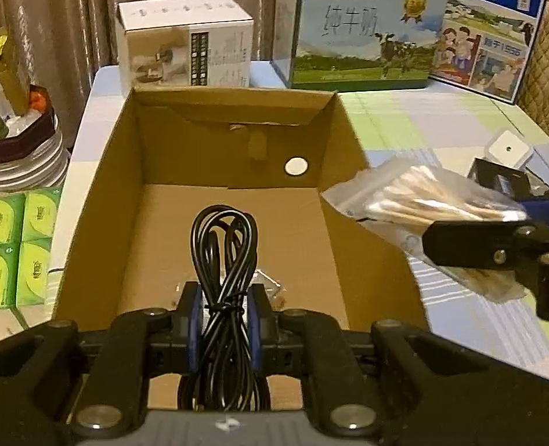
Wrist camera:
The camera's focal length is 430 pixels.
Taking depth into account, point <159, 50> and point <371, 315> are 17.1 in apart.
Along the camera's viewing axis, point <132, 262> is 16.0 in out.
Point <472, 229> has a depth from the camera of 6.0 in.
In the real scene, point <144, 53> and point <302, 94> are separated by 9.9 in, point to point.
